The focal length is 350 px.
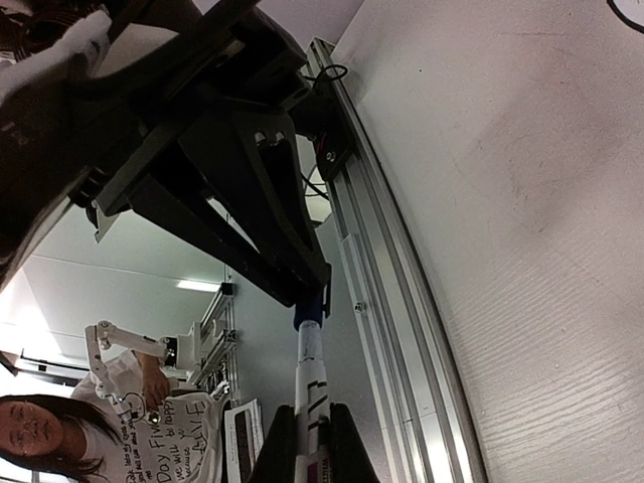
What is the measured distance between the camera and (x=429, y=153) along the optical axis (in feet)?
1.018

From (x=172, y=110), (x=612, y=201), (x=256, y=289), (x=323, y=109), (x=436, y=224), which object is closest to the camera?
(x=172, y=110)

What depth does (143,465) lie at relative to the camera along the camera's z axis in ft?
2.473

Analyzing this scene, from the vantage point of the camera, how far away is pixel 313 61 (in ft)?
1.832

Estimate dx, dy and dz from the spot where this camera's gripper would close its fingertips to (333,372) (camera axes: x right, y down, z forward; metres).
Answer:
(0.019, 0.096, 0.280)

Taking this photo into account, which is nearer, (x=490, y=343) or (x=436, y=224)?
(x=490, y=343)

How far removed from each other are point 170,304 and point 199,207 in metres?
2.021

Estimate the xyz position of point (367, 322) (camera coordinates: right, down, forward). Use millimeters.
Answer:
(53, 79, 335)

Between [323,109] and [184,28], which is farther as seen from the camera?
[323,109]

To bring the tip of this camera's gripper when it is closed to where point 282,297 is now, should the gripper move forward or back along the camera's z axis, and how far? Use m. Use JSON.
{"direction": "forward", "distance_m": 0.042}

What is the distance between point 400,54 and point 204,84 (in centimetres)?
35.0

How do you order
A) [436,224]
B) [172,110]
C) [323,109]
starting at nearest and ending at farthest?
[172,110] → [436,224] → [323,109]

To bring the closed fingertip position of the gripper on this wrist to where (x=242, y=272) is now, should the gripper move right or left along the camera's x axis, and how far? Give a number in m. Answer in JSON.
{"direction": "left", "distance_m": 0.030}

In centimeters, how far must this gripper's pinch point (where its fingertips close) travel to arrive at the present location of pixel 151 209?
9.2

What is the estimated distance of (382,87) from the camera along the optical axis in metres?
0.394

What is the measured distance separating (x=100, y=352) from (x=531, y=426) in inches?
36.39

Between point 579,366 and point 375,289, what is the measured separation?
20.4 cm

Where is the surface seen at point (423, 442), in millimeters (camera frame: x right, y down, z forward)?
(88, 163, 241)

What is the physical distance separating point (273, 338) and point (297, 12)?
1.804 ft

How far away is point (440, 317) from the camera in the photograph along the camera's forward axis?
0.272 metres

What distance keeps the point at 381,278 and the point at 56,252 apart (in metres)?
1.736

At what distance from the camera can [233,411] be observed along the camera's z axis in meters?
0.634

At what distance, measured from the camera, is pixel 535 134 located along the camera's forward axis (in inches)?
8.21

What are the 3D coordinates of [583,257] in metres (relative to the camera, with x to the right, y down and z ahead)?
(0.166, 0.009, 0.170)

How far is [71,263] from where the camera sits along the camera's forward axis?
1.503 metres

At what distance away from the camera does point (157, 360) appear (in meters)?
0.909
